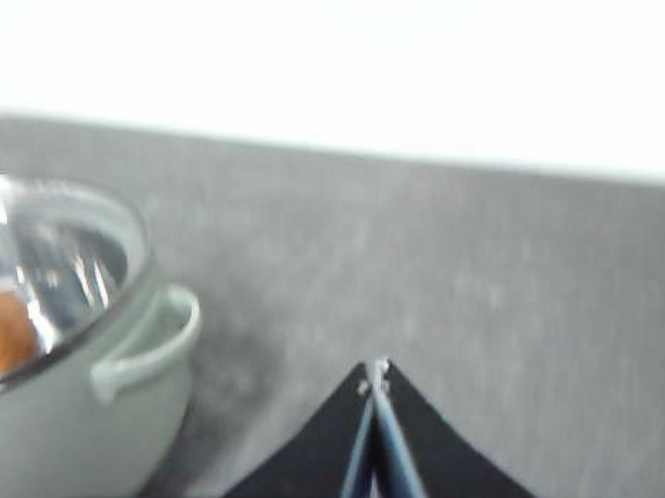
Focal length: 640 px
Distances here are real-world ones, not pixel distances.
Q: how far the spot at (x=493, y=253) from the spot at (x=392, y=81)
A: 28.6 centimetres.
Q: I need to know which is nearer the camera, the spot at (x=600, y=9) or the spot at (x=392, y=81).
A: The spot at (x=600, y=9).
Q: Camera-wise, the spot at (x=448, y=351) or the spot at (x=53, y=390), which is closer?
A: The spot at (x=53, y=390).
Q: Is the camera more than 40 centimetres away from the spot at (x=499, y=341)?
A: Yep.
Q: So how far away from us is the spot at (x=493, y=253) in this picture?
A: 62.1 centimetres.
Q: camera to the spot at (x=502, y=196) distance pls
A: 72.2 centimetres.
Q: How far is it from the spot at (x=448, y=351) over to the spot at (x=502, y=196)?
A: 28.0 centimetres.
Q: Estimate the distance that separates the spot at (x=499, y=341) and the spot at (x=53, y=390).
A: 32.9 centimetres.
